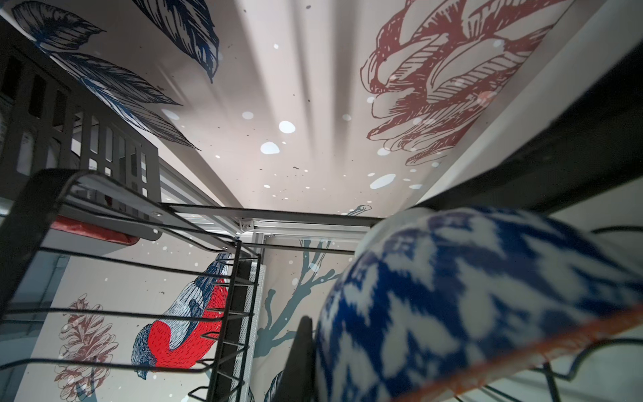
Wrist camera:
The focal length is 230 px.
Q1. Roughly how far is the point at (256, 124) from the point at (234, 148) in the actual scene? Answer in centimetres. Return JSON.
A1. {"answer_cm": 7.7}

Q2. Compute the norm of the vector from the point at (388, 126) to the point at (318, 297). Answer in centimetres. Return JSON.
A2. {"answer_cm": 48.7}

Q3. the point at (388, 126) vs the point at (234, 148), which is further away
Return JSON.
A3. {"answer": "point at (234, 148)"}

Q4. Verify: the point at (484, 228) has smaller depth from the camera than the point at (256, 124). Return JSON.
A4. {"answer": true}

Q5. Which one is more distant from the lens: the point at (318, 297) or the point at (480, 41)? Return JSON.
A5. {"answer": "point at (318, 297)"}

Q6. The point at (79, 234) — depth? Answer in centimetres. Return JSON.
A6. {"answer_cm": 17.3}

